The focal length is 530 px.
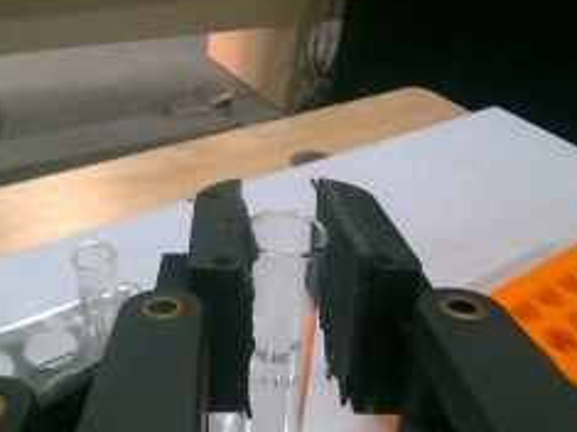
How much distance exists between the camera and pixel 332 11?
6.182 ft

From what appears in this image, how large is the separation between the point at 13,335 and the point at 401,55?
1.490m

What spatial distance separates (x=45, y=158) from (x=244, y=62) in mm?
929

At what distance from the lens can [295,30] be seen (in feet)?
6.102

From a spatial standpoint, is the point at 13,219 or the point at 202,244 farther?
the point at 13,219

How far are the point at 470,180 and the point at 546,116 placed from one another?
2.923 feet

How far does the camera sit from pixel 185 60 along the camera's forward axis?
7.647 feet

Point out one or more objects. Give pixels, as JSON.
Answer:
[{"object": "clear glass tube", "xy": [278, 330]}]

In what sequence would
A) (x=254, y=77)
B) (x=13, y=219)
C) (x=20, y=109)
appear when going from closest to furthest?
(x=13, y=219)
(x=20, y=109)
(x=254, y=77)

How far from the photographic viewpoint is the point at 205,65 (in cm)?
233.0

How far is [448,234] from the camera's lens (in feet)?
1.369

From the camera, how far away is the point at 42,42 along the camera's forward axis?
142.1 centimetres

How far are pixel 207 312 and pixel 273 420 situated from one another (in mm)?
31

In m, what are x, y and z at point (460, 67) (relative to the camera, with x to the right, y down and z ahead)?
(0.431, -0.378, 1.413)

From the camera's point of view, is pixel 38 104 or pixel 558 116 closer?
pixel 558 116

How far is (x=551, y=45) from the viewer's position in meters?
1.215

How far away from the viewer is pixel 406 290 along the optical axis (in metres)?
0.079

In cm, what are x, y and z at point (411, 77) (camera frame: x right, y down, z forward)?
(33.6, -38.6, 153.3)
